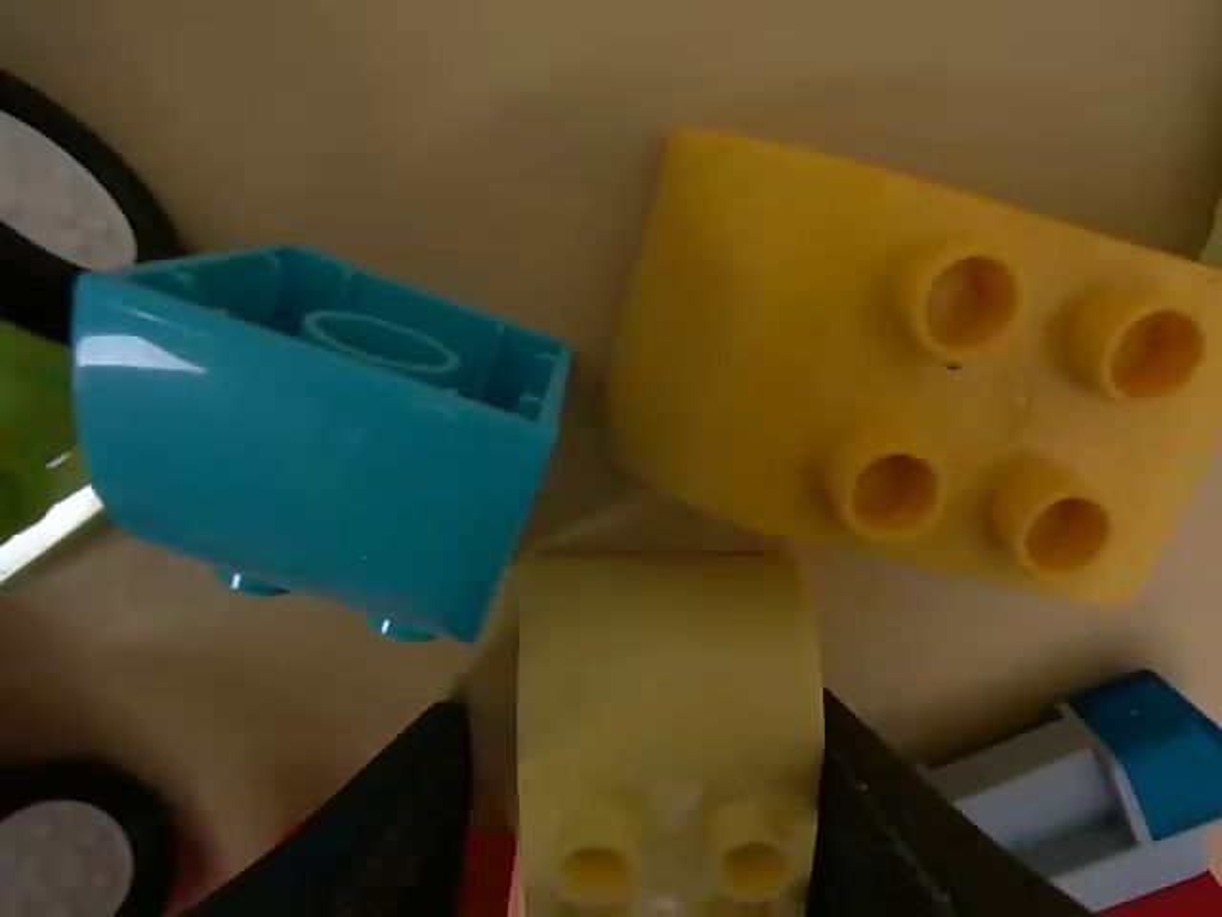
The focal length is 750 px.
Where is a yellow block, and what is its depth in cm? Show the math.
Pixel: (892, 363)
Edge pixels: (876, 549), (967, 195)
Size in the image = √((967 - 876)² + (549 - 195)²) = 366 px
True size ≈ 3.1 cm
Depth = focal length · true size / size in the image = 750 · 3.1 / 366 = 6.4 cm
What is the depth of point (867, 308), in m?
0.062
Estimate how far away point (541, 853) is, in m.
0.075
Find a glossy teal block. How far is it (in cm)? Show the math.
Pixel: (298, 421)
Edge pixels: (73, 345), (527, 510)
Size in the image = √((527 - 73)² + (510 - 345)²) = 483 px
True size ≈ 3.0 cm
Depth = focal length · true size / size in the image = 750 · 3.0 / 483 = 4.7 cm
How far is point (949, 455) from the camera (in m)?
0.066
